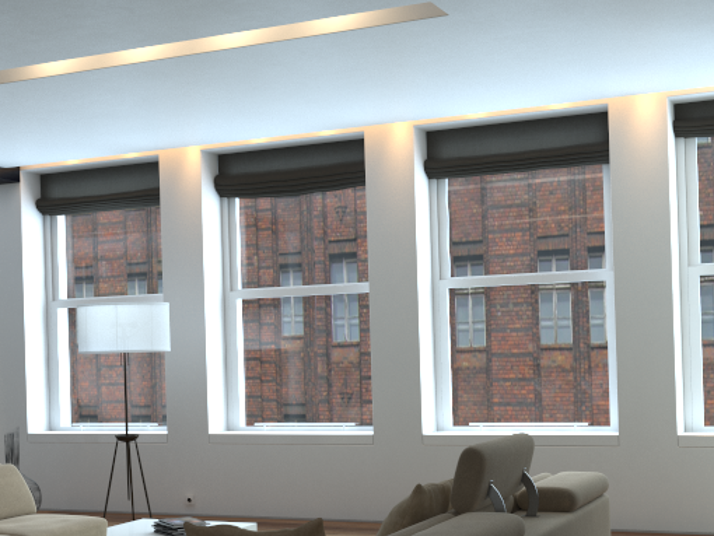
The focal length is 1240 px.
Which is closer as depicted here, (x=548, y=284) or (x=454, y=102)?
(x=454, y=102)

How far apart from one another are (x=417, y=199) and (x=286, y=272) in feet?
4.58

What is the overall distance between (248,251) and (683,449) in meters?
3.87

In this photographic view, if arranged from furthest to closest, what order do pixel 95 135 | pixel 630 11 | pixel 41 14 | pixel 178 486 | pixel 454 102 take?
pixel 178 486 > pixel 95 135 > pixel 454 102 > pixel 630 11 > pixel 41 14

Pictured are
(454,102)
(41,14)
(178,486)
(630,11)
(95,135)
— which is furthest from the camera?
(178,486)

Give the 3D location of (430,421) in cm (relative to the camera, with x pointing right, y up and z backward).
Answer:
(56, -118, -950)

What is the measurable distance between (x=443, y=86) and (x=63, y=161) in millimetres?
4046

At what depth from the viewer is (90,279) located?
10971 millimetres

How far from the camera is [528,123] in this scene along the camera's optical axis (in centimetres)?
943

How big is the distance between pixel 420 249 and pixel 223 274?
1859 mm

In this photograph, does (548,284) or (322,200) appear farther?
(322,200)

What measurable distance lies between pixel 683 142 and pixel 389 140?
6.96ft

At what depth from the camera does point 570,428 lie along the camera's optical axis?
30.3ft

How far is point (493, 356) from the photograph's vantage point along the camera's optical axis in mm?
9482

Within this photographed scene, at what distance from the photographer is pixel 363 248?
998 centimetres

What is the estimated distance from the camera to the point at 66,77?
7364mm

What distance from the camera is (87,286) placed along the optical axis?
36.0ft

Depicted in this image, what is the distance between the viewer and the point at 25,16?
6.02 m

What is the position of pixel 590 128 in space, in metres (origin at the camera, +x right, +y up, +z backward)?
(1.69, 1.01, -9.25)

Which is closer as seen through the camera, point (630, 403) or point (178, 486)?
point (630, 403)

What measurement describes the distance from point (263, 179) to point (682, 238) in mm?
3316

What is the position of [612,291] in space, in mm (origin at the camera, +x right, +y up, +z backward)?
(1849, -179, -9166)

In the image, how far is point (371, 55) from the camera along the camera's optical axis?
7153 millimetres
